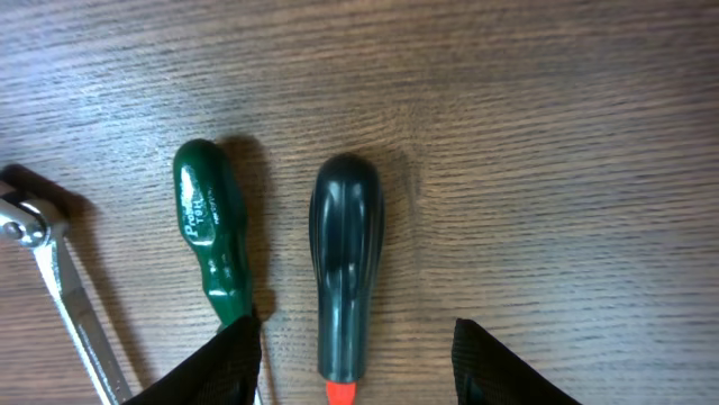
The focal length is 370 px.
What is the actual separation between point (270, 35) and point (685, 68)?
0.403 ft

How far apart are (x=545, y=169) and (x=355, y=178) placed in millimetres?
62

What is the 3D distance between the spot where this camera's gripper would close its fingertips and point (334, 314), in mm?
21

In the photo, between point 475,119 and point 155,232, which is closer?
point 475,119

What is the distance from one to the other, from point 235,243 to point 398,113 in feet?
0.218

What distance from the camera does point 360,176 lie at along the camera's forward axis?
0.104 m

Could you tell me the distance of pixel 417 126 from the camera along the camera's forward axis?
0.380 feet

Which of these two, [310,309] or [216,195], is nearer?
[216,195]

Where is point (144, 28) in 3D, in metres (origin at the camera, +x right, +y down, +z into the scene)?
(-0.067, -0.055, 0.115)

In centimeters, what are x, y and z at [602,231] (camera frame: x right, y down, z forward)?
(8.2, 1.0, 11.9)

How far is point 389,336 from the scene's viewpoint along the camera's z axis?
138 mm

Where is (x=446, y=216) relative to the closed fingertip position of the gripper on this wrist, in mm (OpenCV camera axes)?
(31, -30, 28)

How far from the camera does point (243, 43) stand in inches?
4.47

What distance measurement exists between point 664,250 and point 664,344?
1.45 inches

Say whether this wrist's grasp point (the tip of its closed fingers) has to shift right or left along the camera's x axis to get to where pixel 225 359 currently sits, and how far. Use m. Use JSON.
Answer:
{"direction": "left", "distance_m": 0.025}

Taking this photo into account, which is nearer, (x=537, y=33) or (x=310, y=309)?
(x=537, y=33)

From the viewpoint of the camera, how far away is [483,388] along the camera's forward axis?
73mm

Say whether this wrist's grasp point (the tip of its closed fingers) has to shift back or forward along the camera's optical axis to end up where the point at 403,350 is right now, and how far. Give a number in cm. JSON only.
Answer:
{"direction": "forward", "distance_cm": 4.4}

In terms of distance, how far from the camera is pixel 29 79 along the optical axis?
0.403ft

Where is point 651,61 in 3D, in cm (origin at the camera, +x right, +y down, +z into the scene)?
(8.6, -4.1, 10.5)

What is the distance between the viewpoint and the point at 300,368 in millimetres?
145

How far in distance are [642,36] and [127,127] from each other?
0.163 metres

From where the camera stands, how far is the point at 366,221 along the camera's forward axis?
0.344ft

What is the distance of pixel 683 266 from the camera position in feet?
0.394

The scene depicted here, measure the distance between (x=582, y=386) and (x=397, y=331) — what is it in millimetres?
73
